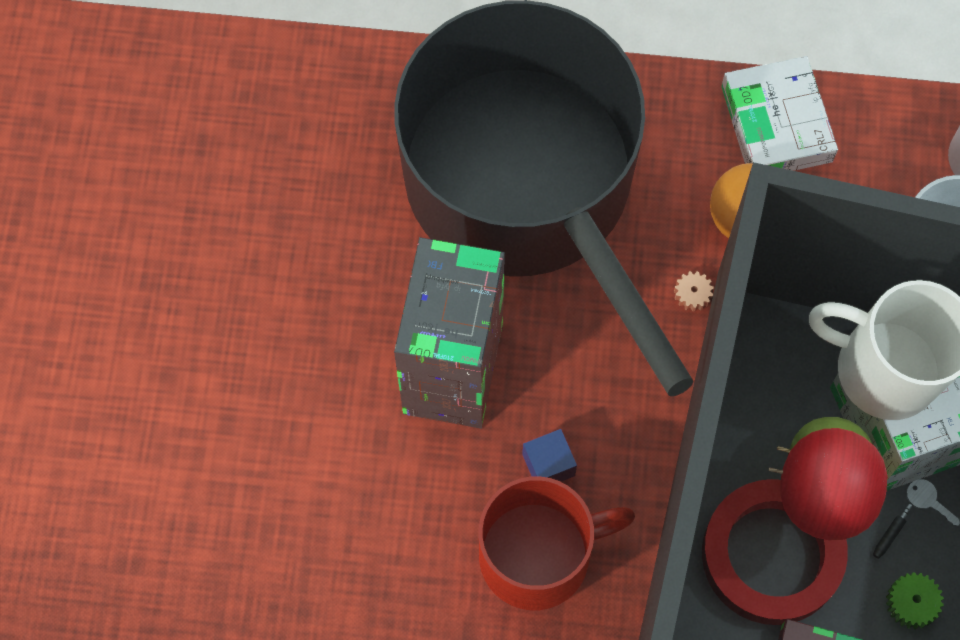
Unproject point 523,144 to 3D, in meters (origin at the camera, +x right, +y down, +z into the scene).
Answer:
(0.037, -0.150, 1.602)

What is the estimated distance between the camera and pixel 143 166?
5.252ft

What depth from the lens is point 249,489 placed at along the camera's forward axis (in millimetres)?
1504

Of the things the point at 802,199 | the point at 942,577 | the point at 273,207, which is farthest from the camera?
the point at 273,207

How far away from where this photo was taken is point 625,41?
2.386m

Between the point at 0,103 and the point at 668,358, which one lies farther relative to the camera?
the point at 0,103

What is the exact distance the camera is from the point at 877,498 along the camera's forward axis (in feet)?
4.415

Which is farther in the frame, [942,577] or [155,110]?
[155,110]

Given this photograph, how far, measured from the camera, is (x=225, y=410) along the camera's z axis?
152.7 cm

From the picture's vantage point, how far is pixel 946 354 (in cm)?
140.1

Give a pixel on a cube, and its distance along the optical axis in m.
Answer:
[550,457], 1.478 m

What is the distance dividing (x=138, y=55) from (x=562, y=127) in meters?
0.377

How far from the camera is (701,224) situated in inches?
62.22

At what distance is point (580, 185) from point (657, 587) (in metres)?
0.402

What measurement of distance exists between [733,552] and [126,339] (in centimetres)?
52.5

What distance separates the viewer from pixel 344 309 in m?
1.556

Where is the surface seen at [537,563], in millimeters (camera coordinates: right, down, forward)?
(45, 192, 1479)

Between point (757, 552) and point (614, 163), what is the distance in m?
0.353
